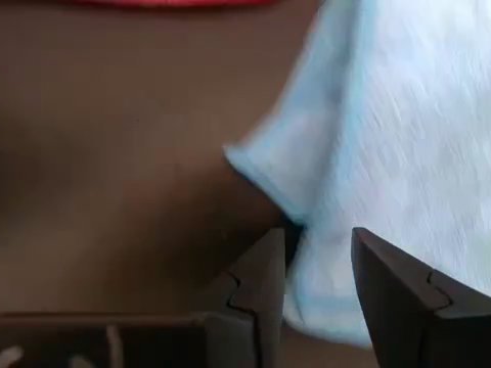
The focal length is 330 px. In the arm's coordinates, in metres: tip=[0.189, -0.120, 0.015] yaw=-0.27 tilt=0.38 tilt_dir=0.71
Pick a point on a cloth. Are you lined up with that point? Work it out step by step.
Cloth: at (431, 141)
Going straight down, the gripper lands at: (304, 234)
Gap right in the picture ~ 0.056 m
Gap up in the picture ~ 0.036 m
Picture right, in the arm's axes = (cos(yaw), sin(yaw)) = (cos(-0.27), sin(-0.27)) = (0.964, -0.267)
Picture up, in the arm's axes = (-sin(yaw), cos(yaw)) = (0.267, 0.964)
Move = gap right * picture right + gap up * picture up = 0.056 * (0.964, -0.267) + 0.036 * (0.267, 0.964) = (0.064, 0.020) m
Target = tip + move = (0.189, -0.120) + (0.064, 0.020) = (0.253, -0.100) m
Distance to move = sqrt(0.064**2 + 0.020**2) = 0.067 m
Lined up (within 0.02 m)? 0.067 >= 0.02, so no
